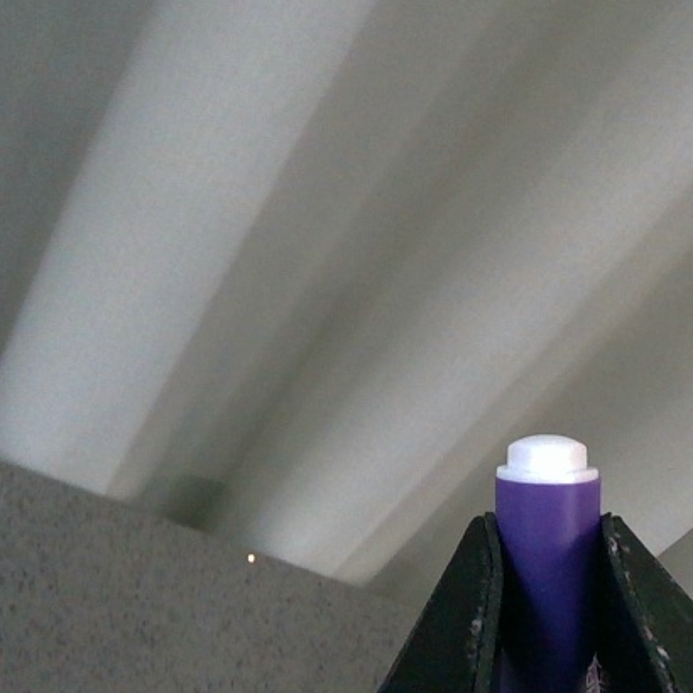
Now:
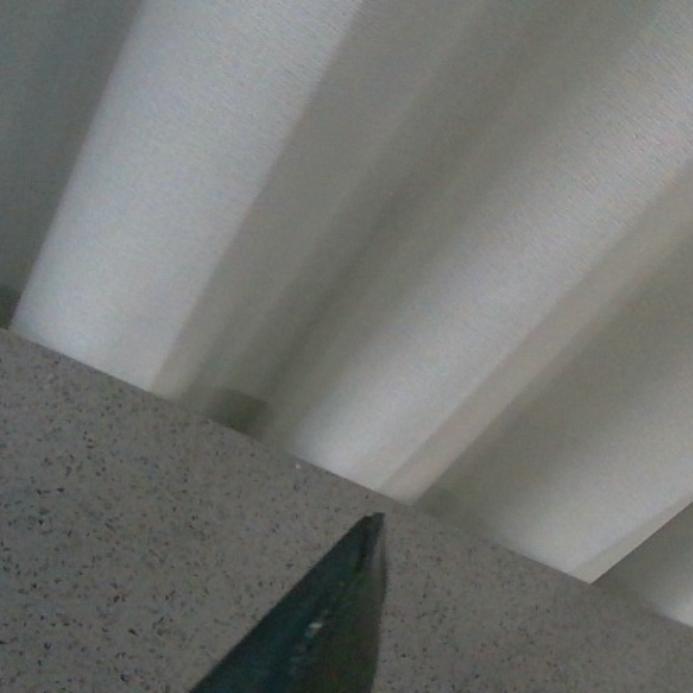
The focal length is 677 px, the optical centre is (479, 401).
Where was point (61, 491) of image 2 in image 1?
[13, 608]
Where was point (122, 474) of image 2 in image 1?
[74, 584]
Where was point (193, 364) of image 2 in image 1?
[147, 467]
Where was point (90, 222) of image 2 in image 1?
[43, 346]
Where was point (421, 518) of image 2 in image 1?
[374, 600]
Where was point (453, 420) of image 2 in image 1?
[400, 509]
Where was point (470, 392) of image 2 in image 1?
[414, 486]
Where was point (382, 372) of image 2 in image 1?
[330, 468]
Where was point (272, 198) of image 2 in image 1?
[215, 322]
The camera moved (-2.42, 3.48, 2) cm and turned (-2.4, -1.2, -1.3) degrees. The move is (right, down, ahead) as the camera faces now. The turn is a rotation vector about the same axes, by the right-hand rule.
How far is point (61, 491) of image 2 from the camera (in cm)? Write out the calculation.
Match in image 1: (13, 608)
Lens distortion: too large to triangulate
Estimated depth ≈ 27.1 cm
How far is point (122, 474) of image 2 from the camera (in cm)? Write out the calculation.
Match in image 1: (74, 584)
Lens distortion: small
With the camera's turn undone = (74, 584) rotated by (2.4, 1.2, 1.3) degrees = (93, 543)
Shift in y = 543 - 474 = 69 px
Pixels from centre = 543 - 401 = 142 px
Depth = (focal length * move down - pixels from centre * move ahead) / shift = (677 * 3.48 - 142 * 2) / 69 = (2355.96 - 284) / 69 = 2071.96 / 69 = 30.0 cm
